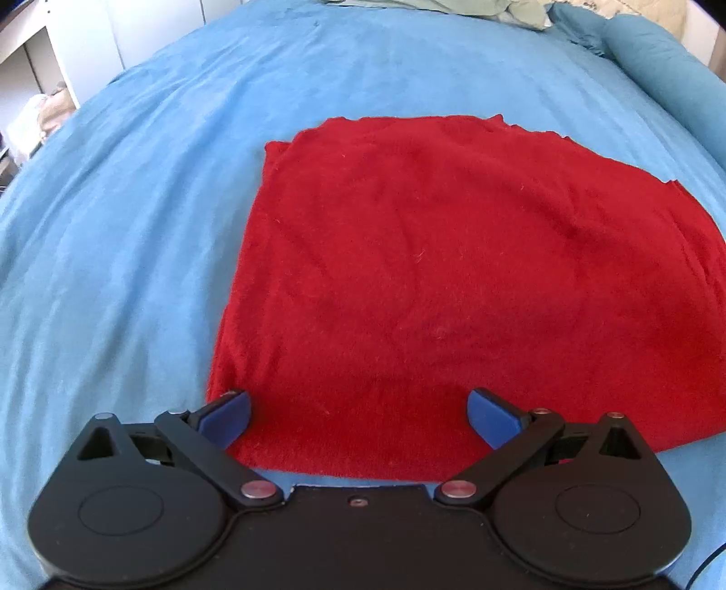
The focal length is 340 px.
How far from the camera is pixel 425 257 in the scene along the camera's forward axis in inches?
6.59

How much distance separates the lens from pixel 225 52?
37.7 cm

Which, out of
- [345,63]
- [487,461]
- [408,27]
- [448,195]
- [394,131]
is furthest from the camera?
[408,27]

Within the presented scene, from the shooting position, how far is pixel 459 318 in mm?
150

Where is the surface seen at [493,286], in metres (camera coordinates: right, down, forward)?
(0.066, -0.014, 0.159)

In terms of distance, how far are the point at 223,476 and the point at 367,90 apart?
349 millimetres

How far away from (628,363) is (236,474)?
18.7 centimetres

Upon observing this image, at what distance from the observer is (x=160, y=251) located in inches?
7.08

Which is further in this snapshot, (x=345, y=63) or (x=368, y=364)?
(x=345, y=63)

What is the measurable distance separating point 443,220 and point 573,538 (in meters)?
0.169

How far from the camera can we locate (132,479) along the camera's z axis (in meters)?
0.054

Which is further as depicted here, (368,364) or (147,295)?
(147,295)

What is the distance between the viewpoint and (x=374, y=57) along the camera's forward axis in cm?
35.0

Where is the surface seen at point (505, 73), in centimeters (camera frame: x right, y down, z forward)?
(20.5, -34.2, 35.4)

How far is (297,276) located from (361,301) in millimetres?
33

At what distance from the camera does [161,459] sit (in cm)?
8.1

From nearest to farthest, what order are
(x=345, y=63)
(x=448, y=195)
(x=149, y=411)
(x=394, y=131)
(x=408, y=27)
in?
(x=149, y=411)
(x=448, y=195)
(x=394, y=131)
(x=345, y=63)
(x=408, y=27)

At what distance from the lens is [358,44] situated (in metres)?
0.383

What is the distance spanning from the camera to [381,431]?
132mm

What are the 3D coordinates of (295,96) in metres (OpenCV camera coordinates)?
(-0.065, -0.217, 0.281)

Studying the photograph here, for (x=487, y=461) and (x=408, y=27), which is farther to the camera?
(x=408, y=27)

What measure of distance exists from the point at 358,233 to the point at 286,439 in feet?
0.350

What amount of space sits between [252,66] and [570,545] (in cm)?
50.0
